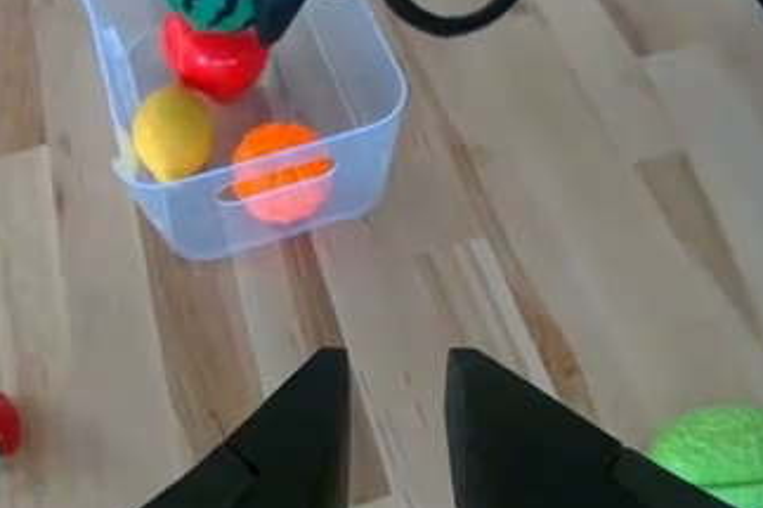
Hey, the gripper's getting a bit close to the red pepper — which way should it scoot sideways to back off?
=> right
Gripper should avoid the red pepper. Up or down in the image?
=> down
